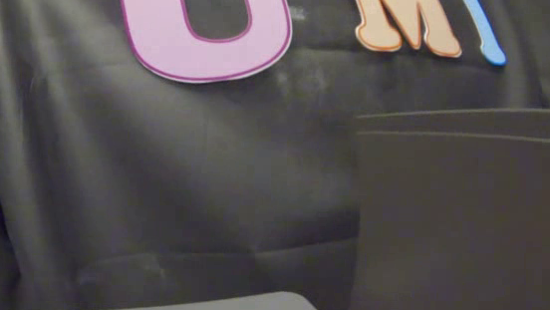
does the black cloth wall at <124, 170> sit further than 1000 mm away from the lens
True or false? False.
